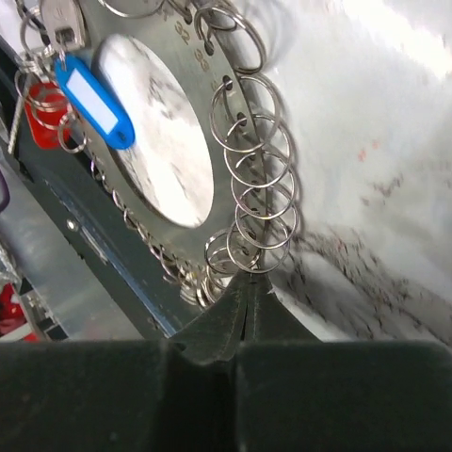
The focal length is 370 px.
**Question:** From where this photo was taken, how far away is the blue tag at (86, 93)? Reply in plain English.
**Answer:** Estimated at 6.8 inches.

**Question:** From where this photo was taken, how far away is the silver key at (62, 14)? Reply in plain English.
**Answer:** Estimated at 6.2 inches.

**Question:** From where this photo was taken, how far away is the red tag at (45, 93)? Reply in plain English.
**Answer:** Estimated at 7.9 inches.

